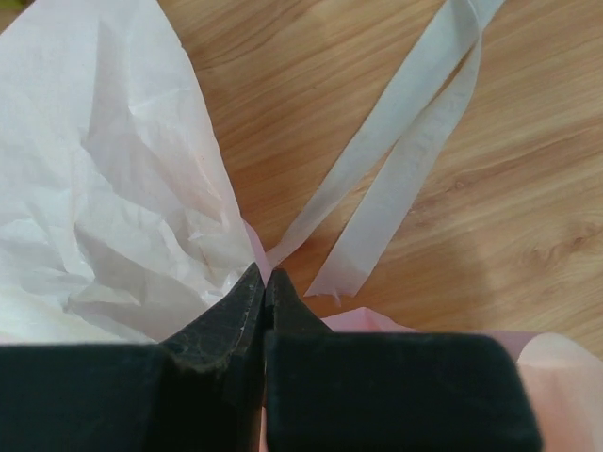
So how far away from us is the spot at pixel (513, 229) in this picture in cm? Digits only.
22.7
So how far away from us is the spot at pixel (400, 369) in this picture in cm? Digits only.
3.3
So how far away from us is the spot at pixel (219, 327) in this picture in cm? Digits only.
8.6
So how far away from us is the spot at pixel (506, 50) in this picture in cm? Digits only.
21.4
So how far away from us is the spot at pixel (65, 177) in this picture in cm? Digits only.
16.5
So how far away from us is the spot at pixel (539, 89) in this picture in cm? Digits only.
21.6
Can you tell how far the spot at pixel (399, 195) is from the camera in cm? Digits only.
22.8
